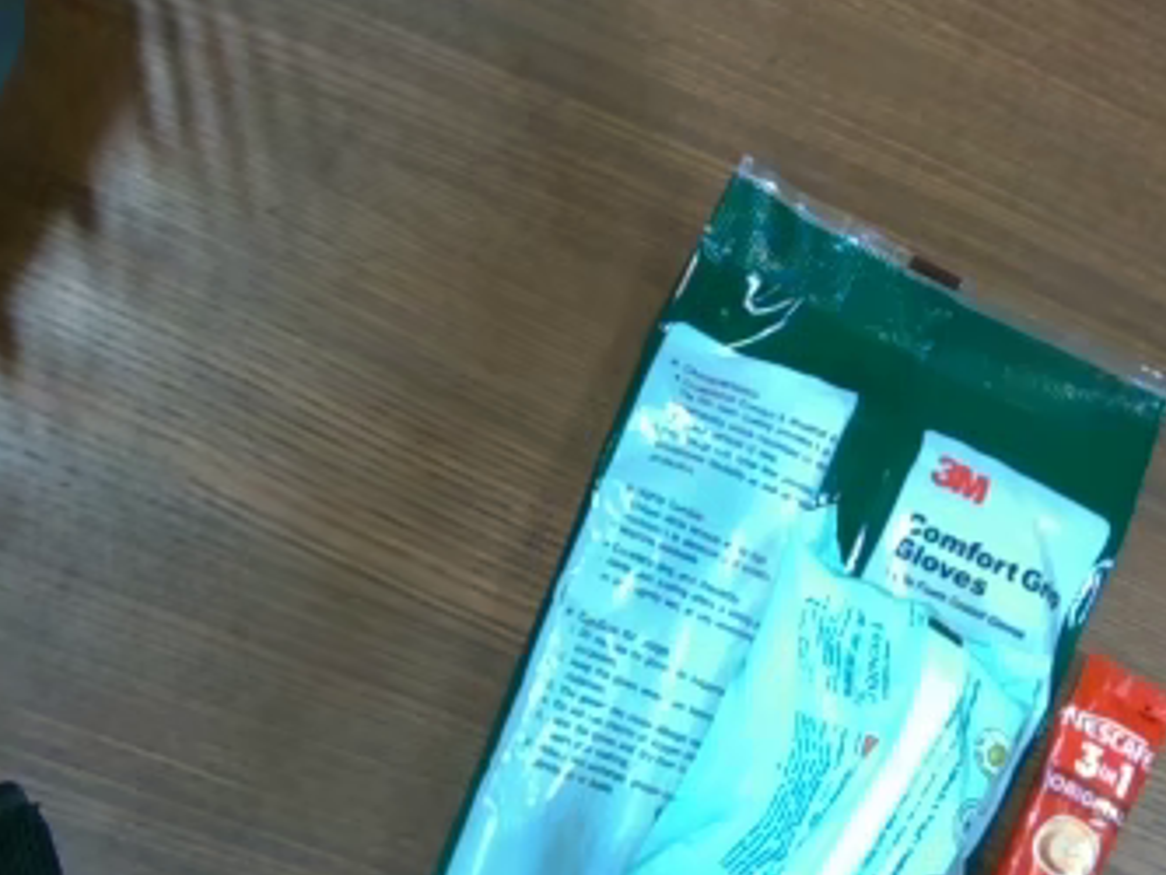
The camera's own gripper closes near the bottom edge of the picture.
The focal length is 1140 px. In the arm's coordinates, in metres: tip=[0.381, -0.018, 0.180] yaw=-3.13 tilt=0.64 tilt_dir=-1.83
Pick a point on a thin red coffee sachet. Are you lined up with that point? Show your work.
Thin red coffee sachet: at (1111, 726)
Where the gripper would land, going straight down: (543, 704)
Gap right in the picture ≈ 0.152 m
Gap up in the picture ≈ -0.006 m
Picture right, in the arm's axes = (cos(yaw), sin(yaw)) = (cos(-3.13), sin(-3.13)) = (-1.000, -0.012)
Picture up, in the arm's axes = (-sin(yaw), cos(yaw)) = (0.012, -1.000)
Move = gap right * picture right + gap up * picture up = 0.152 * (-1.000, -0.012) + (-0.006) * (0.012, -1.000) = (-0.152, 0.004) m
Target = tip + move = (0.381, -0.018) + (-0.152, 0.004) = (0.229, -0.014) m
Distance to move = sqrt((-0.152)^2 + 0.004^2) = 0.152 m
Lined up (within 0.02 m)? 0.152 >= 0.02, so no
